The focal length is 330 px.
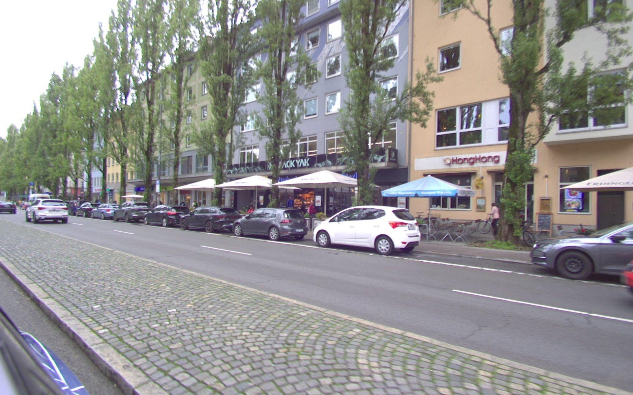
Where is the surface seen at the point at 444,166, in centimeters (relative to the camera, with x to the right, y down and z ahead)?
(820, -177, 2024)

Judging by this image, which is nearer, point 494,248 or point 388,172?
point 494,248

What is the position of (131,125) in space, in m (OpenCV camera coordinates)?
(-18.61, -7.14, 33.98)

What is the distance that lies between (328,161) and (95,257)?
59.9ft

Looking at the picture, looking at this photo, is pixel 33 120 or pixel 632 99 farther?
pixel 33 120

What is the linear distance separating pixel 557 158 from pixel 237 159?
27.1 meters

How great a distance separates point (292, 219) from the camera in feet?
46.8

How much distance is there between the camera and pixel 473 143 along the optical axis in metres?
19.3

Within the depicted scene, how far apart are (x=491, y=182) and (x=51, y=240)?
66.8 ft

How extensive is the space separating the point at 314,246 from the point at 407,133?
42.2ft

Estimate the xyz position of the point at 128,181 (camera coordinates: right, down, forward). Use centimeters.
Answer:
(-2748, -215, 4938)

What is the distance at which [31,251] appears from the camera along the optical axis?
8417 mm

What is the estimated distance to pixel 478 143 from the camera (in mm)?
19061

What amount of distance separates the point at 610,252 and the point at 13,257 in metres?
13.4

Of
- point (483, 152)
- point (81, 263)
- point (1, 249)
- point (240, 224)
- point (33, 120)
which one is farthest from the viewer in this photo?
point (33, 120)

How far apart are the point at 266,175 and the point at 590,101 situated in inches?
933

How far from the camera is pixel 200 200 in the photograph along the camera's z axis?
4171cm

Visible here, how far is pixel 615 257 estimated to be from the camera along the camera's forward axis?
7077 millimetres

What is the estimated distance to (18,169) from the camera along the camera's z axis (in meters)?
79.8

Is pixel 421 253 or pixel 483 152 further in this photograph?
pixel 483 152

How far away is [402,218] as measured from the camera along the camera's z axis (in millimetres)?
10699

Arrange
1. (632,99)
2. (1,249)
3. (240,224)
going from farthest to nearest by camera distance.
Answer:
(240,224), (632,99), (1,249)

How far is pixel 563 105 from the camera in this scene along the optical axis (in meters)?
11.9
